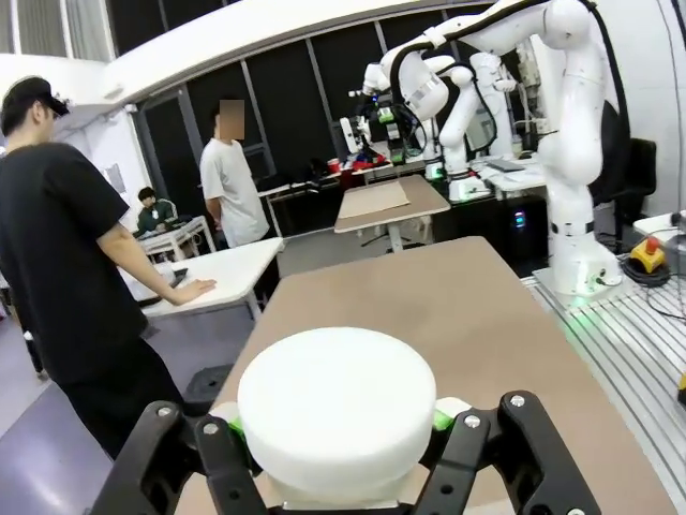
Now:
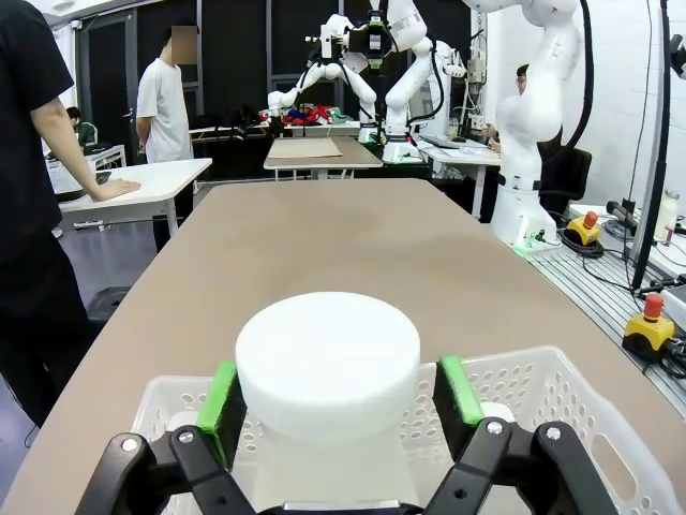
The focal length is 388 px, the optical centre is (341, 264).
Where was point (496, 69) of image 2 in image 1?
[547, 68]
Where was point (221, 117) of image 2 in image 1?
[292, 174]
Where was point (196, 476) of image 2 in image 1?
on the gripper
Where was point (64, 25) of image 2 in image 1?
[119, 110]
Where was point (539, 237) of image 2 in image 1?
[600, 279]
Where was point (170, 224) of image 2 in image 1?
[253, 309]
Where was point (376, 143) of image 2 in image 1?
[443, 178]
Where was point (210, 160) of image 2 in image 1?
[280, 240]
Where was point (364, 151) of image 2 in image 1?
[432, 192]
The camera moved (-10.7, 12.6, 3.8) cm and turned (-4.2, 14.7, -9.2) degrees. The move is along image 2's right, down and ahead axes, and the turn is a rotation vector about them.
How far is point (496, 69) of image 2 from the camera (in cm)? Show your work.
Match in image 1: (547, 68)
Lens distortion: too large to triangulate
Depth ≈ 422.5 cm
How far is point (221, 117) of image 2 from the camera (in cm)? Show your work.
Match in image 1: (292, 174)
Lens distortion: too large to triangulate
Depth ≈ 424.0 cm
